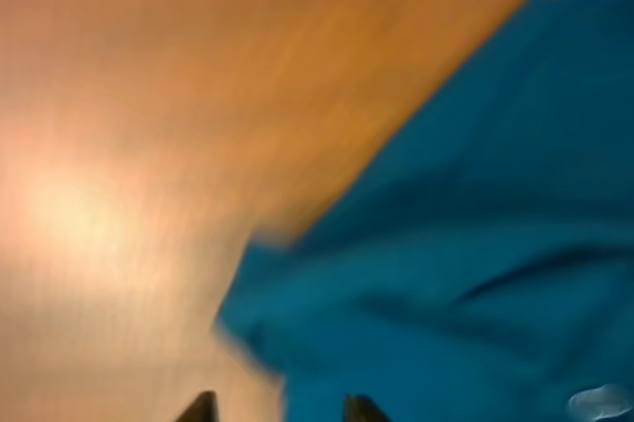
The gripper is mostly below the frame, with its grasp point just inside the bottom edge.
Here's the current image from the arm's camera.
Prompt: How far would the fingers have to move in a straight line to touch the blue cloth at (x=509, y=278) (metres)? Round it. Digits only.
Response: 0.15

